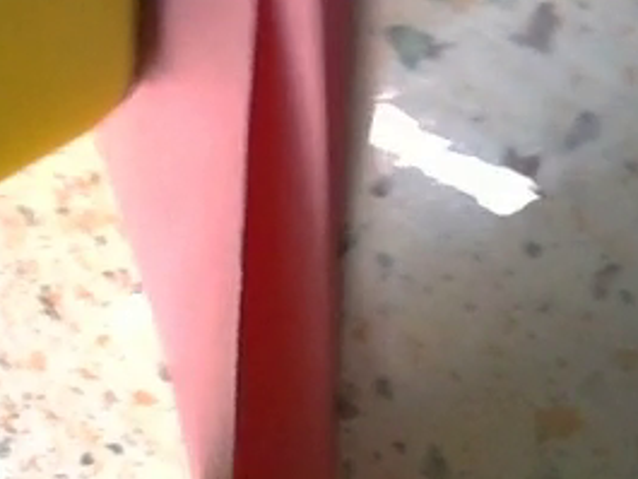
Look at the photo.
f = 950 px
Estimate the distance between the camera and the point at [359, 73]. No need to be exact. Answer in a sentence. Relative to the camera, the point at [359, 73] sits at a depth of 0.07 m.
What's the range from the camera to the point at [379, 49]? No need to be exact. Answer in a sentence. The picture puts the point at [379, 49] at a depth of 0.07 m.
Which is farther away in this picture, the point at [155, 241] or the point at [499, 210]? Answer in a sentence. Comparing the point at [155, 241] with the point at [499, 210], the object at greater depth is the point at [155, 241].
